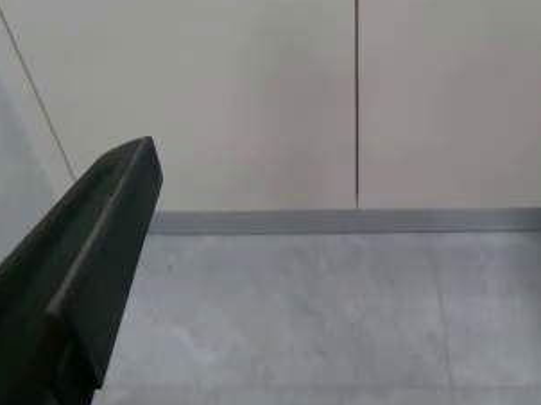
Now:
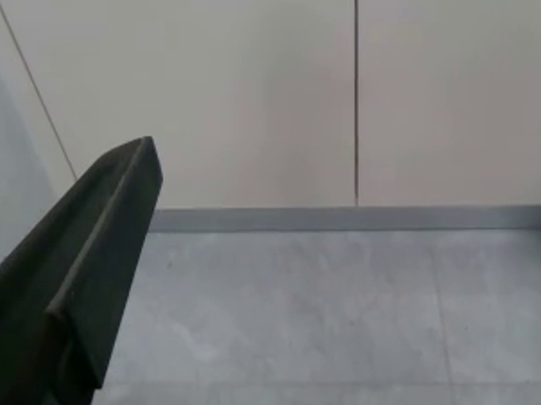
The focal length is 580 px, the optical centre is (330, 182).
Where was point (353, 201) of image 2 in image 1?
[354, 203]
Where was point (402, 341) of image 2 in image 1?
[402, 344]
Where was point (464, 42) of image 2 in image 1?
[465, 44]
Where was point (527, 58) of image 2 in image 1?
[528, 60]
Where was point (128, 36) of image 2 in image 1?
[127, 38]
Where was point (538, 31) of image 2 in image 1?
[539, 33]
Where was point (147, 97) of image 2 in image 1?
[147, 99]
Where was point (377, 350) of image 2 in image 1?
[377, 353]
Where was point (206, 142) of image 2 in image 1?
[206, 144]
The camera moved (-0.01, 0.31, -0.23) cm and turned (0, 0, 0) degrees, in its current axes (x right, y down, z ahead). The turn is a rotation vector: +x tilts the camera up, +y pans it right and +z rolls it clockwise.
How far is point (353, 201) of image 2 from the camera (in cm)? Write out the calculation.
In image 1: (354, 203)
Lens distortion: small
With the camera's turn undone = (354, 203) rotated by (0, 0, 0) degrees = (354, 203)
Shift in y = 203 − 201 = 2 px, too small to triangulate
Depth by eye ≈ 86.0 cm
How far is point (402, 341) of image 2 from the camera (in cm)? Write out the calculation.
In image 1: (402, 344)
Lens distortion: small
With the camera's turn undone = (402, 344) rotated by (0, 0, 0) degrees = (402, 344)
Shift in y = 344 − 341 = 3 px, too small to triangulate
Depth by eye ≈ 81.5 cm
